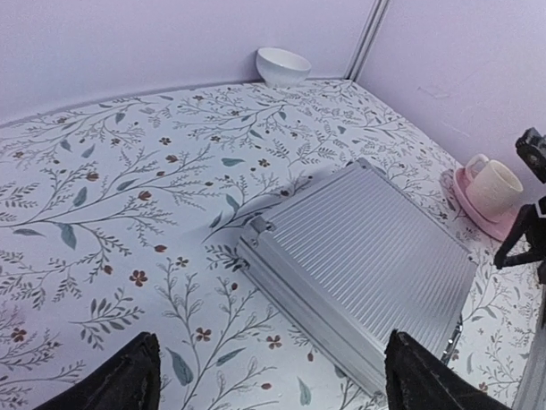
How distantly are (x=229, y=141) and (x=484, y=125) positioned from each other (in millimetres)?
625

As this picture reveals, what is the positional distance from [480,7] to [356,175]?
1.997ft

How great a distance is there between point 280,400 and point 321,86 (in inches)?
26.38

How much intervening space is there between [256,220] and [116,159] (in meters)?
0.22

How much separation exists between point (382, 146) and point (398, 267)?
0.35m

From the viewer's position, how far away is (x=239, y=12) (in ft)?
1.65

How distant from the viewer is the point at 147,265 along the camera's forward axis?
0.884 ft

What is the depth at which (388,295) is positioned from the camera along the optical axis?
241 millimetres

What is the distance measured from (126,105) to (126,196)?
0.21 m

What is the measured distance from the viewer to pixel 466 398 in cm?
5.2

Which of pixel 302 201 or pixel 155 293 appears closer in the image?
pixel 155 293

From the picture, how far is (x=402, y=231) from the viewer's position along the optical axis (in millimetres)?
306

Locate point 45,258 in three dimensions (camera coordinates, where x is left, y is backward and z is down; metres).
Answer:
(0.220, -0.236, 0.053)

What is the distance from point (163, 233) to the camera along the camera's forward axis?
0.30 m

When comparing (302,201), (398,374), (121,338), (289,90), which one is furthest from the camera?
(289,90)

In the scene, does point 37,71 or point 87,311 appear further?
point 37,71

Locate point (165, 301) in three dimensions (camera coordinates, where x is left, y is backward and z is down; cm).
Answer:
(9.5, -25.1, 8.6)

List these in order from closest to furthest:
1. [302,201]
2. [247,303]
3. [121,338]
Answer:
[121,338] < [247,303] < [302,201]

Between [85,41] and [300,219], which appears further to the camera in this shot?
[85,41]

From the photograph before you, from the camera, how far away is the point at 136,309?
0.24 metres

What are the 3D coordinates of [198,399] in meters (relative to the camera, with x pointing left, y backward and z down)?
(0.058, -0.200, 0.152)

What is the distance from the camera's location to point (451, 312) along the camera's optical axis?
244 mm

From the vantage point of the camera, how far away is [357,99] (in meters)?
0.70
